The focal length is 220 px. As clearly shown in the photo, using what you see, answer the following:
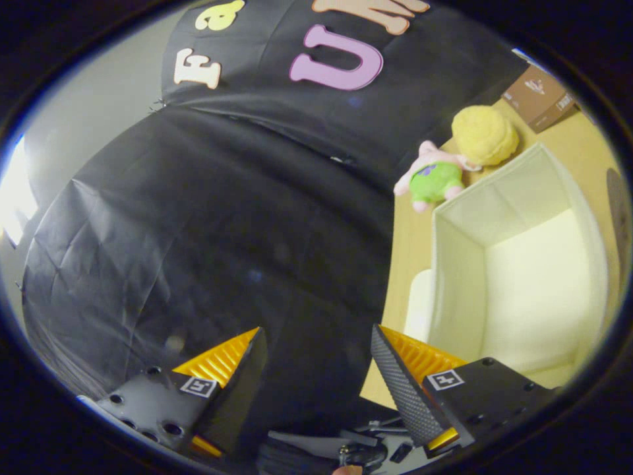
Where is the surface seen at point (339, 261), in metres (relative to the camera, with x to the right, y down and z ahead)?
(0.091, 0.107, 0.830)

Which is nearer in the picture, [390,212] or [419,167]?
[419,167]

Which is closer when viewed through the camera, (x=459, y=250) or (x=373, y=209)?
(x=459, y=250)

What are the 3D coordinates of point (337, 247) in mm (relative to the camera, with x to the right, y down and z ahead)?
(85, 46, 851)

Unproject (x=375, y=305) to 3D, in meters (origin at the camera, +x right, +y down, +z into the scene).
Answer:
(0.236, 0.312, 0.805)

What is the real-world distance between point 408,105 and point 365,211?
56.7 centimetres

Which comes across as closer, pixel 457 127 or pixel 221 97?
pixel 457 127

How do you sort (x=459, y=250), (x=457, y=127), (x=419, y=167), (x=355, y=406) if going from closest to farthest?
(x=459, y=250) → (x=457, y=127) → (x=419, y=167) → (x=355, y=406)

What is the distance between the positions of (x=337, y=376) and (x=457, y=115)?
1.01 meters

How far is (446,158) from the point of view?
1.468ft

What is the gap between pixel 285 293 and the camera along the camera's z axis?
70.2 centimetres

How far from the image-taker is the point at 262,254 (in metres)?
0.73

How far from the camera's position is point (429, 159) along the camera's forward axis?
18.34 inches

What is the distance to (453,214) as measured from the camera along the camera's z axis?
0.27m

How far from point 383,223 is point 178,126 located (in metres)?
1.13

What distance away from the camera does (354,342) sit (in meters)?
0.71

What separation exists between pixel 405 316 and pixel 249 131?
3.349ft

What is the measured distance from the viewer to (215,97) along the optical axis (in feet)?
2.48

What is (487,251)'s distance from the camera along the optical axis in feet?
1.02

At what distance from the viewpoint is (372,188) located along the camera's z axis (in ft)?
3.31

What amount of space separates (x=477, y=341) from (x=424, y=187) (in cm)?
41.4

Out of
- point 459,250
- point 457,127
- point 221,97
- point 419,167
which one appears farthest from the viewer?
point 221,97

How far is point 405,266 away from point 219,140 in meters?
0.94
